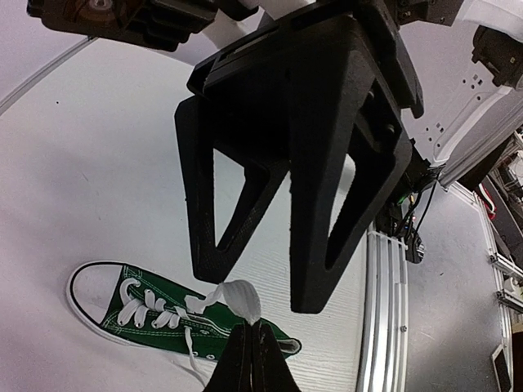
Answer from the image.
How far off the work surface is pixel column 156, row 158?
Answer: roughly 0.000 m
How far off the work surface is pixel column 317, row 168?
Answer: roughly 0.293 m
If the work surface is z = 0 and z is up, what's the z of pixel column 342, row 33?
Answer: roughly 0.319 m
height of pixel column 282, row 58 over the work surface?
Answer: roughly 0.303 m
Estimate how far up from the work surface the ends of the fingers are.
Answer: roughly 0.241 m
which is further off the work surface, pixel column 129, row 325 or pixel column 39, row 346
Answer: pixel column 129, row 325
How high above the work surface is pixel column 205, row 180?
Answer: roughly 0.250 m
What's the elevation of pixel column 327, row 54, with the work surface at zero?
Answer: roughly 0.313 m
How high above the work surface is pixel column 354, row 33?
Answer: roughly 0.321 m
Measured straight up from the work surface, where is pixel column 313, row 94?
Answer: roughly 0.302 m
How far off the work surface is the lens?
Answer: roughly 0.341 m
